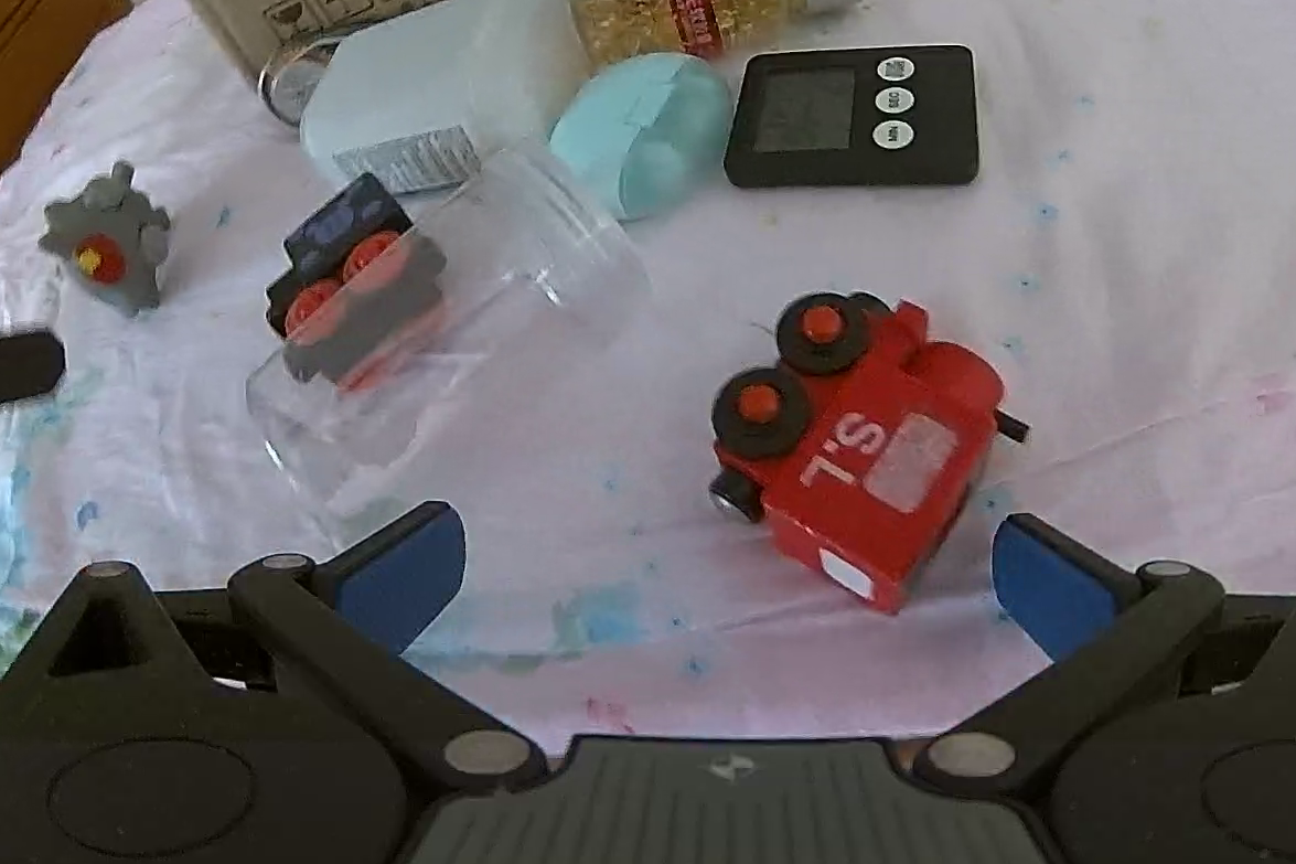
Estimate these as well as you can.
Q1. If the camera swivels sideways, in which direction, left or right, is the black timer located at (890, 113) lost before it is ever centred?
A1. Left.

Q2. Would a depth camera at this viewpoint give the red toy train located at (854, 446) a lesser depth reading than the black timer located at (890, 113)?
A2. Yes.

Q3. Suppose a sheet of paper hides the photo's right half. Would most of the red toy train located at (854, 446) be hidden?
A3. Yes.

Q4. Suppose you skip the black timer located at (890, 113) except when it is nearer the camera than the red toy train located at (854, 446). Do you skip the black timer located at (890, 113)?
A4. Yes.

